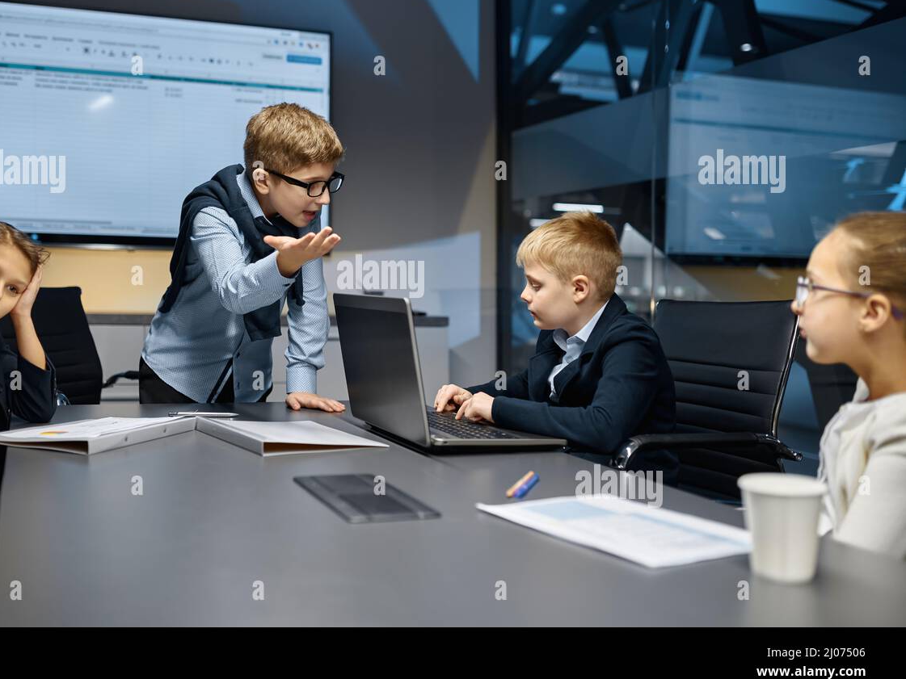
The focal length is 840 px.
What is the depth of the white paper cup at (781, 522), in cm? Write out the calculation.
Opposite edges: (781, 473), (781, 582)
True span ~ 10.0 cm
Span in the image = 582 - 473 = 109 px
Distance = focal length * true span / span in the image = 840 * 10.0 / 109 = 77.1 cm
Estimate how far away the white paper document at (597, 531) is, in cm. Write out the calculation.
Opposite edges: (480, 503), (708, 559)
True span ~ 26.0 cm
Span in the image = sqrt((708 - 480)**2 + (559 - 503)**2) = 235 px
Distance = focal length * true span / span in the image = 840 * 26.0 / 235 = 92.9 cm
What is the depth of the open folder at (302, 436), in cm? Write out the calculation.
Opposite edges: (208, 435), (379, 441)
True span ~ 30.2 cm
Span in the image = sqrt((379 - 208)**2 + (441 - 435)**2) = 171 px
Distance = focal length * true span / span in the image = 840 * 30.2 / 171 = 148.4 cm
